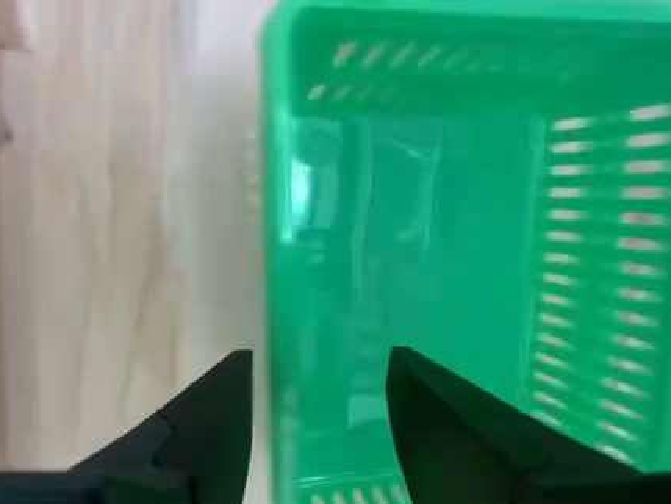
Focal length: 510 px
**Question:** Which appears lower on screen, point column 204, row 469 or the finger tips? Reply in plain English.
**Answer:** Point column 204, row 469 is lower in the image.

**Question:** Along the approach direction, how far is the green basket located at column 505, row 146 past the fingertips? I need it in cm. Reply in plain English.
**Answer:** Around 8.9cm forward.

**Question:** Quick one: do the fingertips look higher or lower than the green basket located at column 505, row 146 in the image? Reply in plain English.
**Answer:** In the image, the fingertips appear lower than the green basket located at column 505, row 146.

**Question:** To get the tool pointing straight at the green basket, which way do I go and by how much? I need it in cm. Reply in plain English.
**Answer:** Jog 7.3cm right and 3.9cm up.

